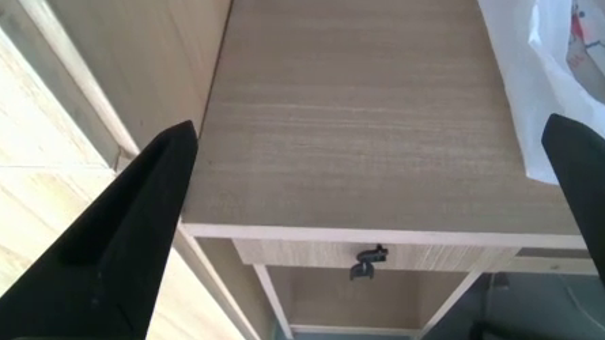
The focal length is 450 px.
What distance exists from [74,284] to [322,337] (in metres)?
0.969

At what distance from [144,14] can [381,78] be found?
0.242 m

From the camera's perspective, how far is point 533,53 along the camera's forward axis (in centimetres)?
35.8

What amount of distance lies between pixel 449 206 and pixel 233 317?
14.78 inches

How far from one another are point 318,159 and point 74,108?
0.214 m

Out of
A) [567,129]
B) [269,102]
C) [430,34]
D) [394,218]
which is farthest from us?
[430,34]

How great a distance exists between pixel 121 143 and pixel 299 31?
27.0 centimetres

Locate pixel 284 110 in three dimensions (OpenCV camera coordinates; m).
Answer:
(-0.018, -0.056, 0.440)

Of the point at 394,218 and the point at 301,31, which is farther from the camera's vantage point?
the point at 301,31

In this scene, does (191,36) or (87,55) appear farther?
(191,36)

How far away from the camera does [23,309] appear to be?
7.6 centimetres

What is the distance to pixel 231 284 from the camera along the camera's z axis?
1.894 feet

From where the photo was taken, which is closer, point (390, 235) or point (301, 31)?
point (390, 235)

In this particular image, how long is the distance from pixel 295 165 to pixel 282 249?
96 mm

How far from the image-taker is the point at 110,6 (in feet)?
0.839

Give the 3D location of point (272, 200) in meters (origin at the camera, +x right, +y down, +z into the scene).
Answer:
(-0.026, 0.027, 0.390)

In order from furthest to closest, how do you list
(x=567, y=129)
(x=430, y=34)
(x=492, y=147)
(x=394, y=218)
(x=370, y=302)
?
(x=370, y=302) > (x=430, y=34) > (x=492, y=147) > (x=394, y=218) > (x=567, y=129)

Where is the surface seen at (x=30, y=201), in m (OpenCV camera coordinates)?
(-0.192, 0.022, 0.331)

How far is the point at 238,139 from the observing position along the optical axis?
0.424 metres

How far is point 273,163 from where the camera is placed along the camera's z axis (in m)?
0.409

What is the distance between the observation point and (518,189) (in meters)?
0.386

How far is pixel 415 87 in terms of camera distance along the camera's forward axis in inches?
17.72

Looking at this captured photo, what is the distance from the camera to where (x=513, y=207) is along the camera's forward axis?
0.378m
